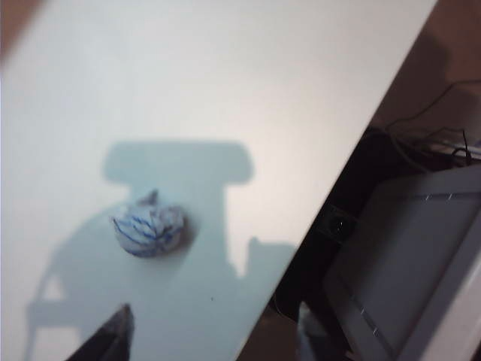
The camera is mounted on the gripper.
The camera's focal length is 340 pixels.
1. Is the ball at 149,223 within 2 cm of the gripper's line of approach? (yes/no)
No
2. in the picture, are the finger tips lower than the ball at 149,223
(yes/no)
Yes.
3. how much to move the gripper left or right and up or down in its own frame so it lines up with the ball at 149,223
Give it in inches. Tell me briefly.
Move 1.8 in to the left and 1.2 in down.
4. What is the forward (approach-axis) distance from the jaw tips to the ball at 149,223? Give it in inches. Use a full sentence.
The axial distance from the jaws to the ball at 149,223 is 3.4 in.
